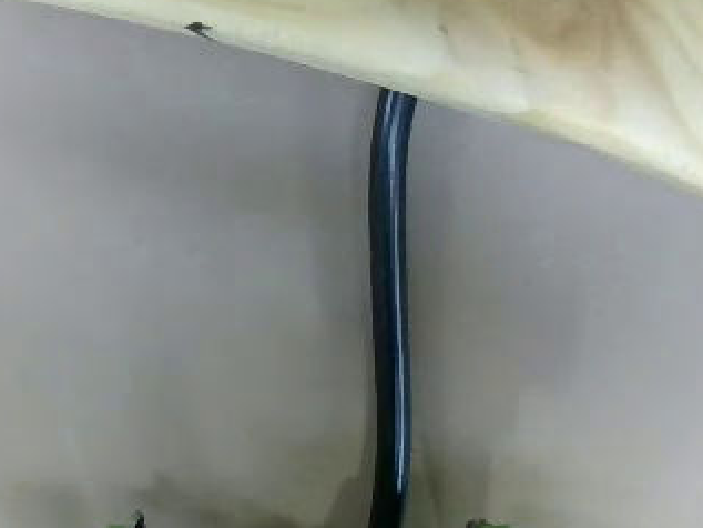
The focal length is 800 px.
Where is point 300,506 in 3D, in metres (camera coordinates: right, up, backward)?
(-0.010, -0.049, -0.157)

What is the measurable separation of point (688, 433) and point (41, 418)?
0.134m

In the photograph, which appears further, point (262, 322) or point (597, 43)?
point (262, 322)

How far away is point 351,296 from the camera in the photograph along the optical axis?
0.149 meters

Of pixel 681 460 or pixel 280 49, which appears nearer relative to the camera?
pixel 280 49

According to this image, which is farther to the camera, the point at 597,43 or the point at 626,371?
the point at 626,371

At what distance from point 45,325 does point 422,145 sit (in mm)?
80

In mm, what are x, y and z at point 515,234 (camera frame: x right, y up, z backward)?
(30, 6, -148)

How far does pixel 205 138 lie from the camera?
14.4cm

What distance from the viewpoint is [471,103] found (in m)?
0.076

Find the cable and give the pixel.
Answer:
(386,342)

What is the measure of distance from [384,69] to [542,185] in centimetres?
7.8

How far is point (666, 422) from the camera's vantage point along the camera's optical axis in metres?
0.154

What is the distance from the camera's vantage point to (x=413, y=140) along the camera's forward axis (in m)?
0.144

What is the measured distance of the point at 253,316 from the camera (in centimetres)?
15.0

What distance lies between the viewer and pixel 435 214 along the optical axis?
147mm

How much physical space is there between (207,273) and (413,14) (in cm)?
8.6

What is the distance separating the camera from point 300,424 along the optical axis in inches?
6.06
